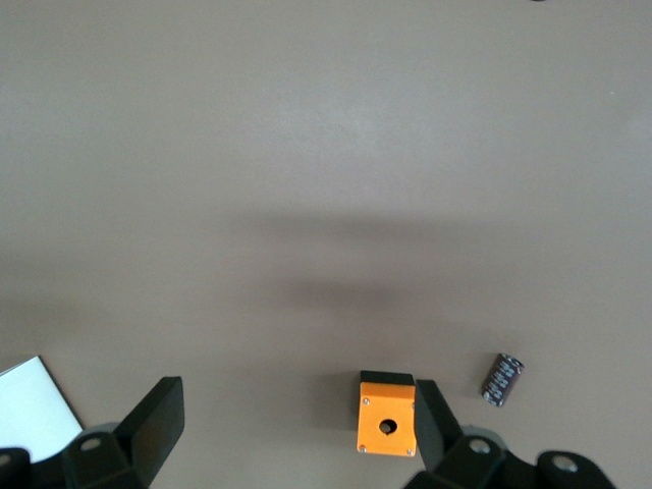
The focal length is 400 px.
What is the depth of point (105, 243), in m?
0.520
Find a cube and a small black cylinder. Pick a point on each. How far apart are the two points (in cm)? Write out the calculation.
Cube: at (386, 429), depth ≈ 48.6 cm
Small black cylinder: at (501, 378), depth ≈ 49.9 cm
Offset in the image plane ≈ 16.0 cm
Depth offset = 49.9 - 48.6 = 1.3 cm
Total distance = √(offset in the image plane² + depth offset²) = √(16.0² + 1.3²) = 16.1 cm
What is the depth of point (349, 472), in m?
0.568
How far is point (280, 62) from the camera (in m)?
0.458
